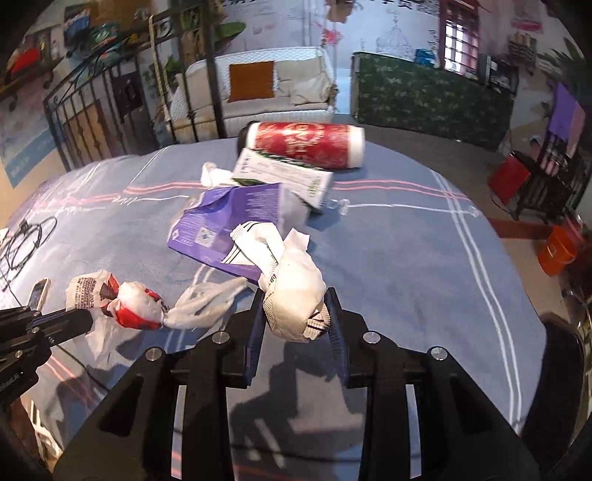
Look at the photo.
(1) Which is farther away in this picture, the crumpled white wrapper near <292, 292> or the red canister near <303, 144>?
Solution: the red canister
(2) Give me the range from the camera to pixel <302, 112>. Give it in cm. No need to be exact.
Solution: around 119 centimeters
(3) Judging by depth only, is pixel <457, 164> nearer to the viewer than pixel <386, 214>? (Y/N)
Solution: N
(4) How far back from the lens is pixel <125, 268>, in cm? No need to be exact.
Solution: around 23 centimeters
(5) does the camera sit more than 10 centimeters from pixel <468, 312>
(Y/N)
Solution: Y
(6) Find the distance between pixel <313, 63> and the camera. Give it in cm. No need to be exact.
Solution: around 132 centimeters
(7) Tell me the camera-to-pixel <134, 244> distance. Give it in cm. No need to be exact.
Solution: around 26 centimeters
